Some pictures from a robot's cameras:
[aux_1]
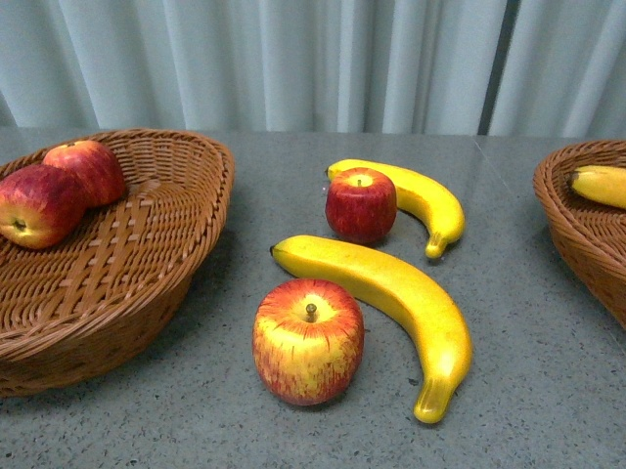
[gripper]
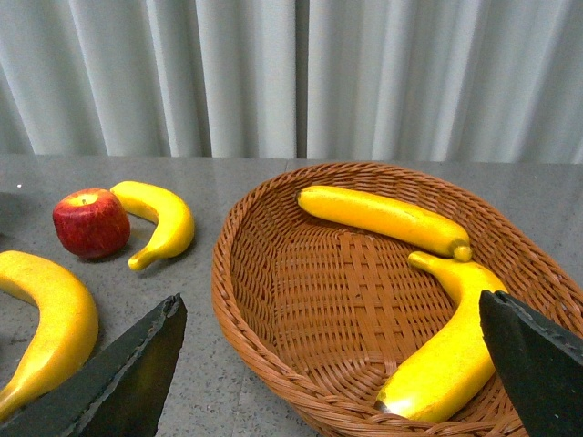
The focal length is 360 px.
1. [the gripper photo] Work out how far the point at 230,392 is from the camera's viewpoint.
24.9 cm
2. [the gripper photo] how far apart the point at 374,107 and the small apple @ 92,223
47.8 cm
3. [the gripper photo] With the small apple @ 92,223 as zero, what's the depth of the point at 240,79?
26.5 cm
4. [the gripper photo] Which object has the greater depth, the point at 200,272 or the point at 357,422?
the point at 200,272
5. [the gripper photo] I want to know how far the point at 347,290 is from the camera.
32.1 cm
